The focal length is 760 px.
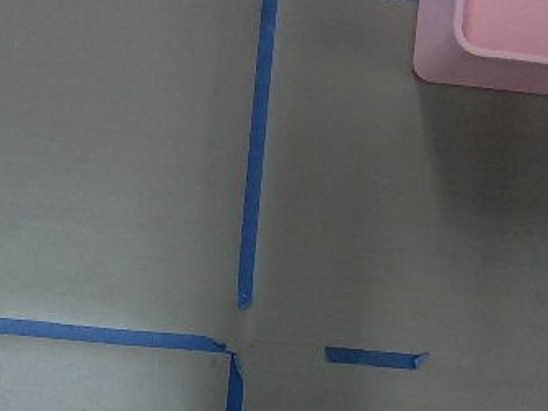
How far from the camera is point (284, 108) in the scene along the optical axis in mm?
498

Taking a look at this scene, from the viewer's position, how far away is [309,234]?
0.497 m

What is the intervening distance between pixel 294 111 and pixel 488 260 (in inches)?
6.29

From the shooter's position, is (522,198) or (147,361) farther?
(522,198)

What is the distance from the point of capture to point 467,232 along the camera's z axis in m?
0.508

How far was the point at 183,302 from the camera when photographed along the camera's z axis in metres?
0.485

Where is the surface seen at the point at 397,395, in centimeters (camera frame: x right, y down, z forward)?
(8.0, 12.4, 49.8)

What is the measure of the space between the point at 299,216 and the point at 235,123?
0.240ft

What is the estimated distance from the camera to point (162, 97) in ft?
1.605

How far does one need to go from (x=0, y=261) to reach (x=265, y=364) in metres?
0.184

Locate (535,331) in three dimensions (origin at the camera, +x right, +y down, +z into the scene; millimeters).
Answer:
(171, 83, 511)

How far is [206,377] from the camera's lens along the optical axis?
48.4cm

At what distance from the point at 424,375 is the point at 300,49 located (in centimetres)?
22.7

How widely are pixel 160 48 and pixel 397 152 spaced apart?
16.8 cm

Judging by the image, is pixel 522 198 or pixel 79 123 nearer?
pixel 79 123

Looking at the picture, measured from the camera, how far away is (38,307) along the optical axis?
474 millimetres

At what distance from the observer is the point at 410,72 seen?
0.509m

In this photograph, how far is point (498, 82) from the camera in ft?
1.590

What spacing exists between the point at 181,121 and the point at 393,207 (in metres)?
0.149

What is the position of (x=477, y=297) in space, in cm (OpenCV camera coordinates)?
(13.2, 6.1, 50.7)
